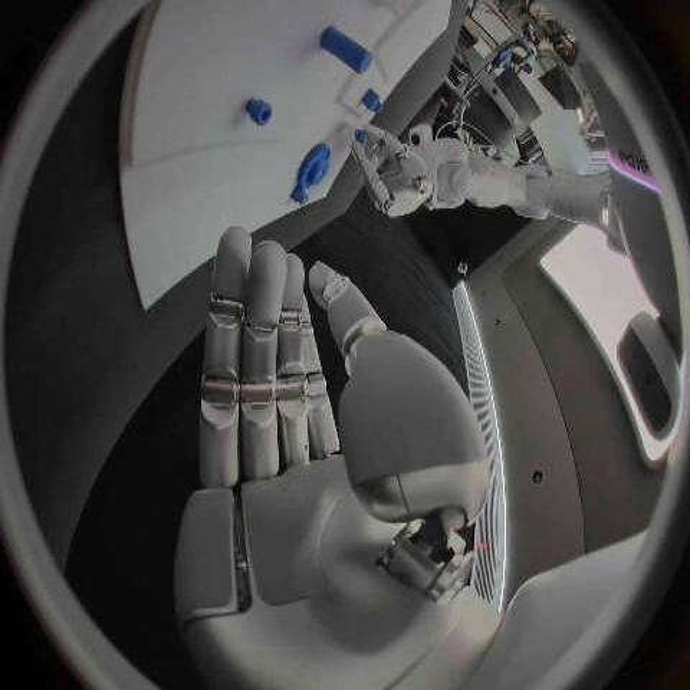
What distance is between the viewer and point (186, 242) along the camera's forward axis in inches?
5.00

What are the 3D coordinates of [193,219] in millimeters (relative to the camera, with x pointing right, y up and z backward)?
(-121, 83, -119)

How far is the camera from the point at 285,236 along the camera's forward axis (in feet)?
1.255

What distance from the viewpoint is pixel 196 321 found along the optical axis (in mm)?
233

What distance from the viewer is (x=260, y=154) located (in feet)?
0.451

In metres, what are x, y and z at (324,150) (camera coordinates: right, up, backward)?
(-0.021, 0.207, -0.207)

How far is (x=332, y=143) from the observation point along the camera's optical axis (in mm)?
229

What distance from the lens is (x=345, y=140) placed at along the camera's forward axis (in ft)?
0.838

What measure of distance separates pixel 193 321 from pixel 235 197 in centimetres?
15.7

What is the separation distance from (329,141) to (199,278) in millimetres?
232

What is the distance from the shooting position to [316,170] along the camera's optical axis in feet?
0.728

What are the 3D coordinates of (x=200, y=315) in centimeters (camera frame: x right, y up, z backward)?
(-20.6, 3.4, -23.9)

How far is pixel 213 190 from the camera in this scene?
119 millimetres

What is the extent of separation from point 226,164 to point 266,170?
0.060 meters

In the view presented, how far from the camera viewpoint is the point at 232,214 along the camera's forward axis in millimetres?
164
